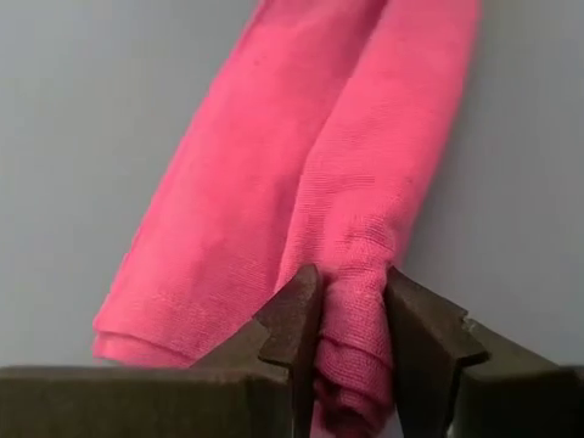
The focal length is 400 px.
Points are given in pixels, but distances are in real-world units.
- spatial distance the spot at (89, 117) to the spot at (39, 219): 5.7 centimetres
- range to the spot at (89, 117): 19.6 centimetres
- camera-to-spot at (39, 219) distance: 16.8 centimetres
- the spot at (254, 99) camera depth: 15.2 centimetres
